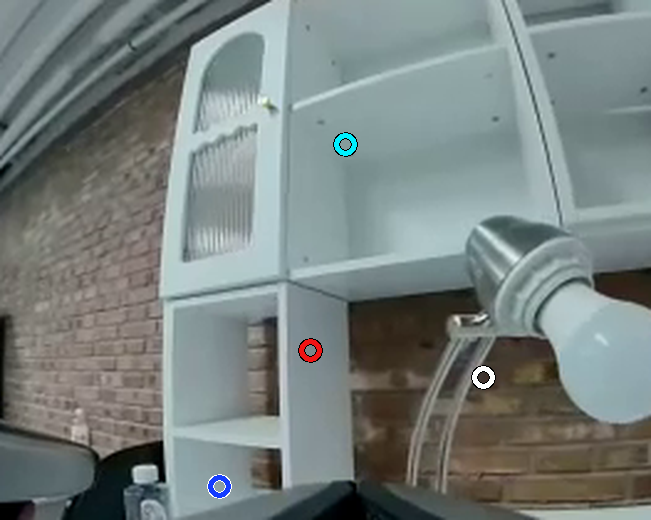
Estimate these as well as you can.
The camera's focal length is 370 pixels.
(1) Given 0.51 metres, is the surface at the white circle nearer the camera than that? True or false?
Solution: false
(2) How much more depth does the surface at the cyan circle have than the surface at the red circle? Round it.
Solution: Looks like 0.17 metres.
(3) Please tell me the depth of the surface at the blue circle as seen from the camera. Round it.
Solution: It's roughly 0.69 metres from the lens.
